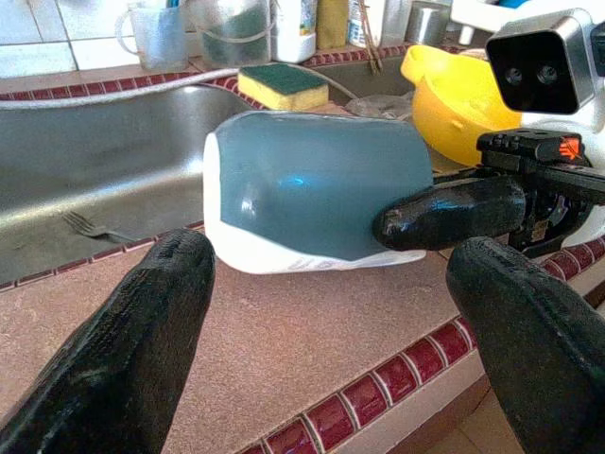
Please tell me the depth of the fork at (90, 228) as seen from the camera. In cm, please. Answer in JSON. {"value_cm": 49.9}
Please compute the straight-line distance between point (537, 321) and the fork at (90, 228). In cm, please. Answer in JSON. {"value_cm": 53.9}
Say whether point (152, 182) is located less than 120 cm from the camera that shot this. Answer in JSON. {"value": true}
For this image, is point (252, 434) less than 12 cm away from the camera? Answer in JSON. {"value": false}
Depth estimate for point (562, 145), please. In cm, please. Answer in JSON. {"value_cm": 17.2}
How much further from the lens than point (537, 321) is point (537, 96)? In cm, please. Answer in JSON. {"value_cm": 11.0}
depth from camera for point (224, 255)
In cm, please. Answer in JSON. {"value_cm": 17.7}
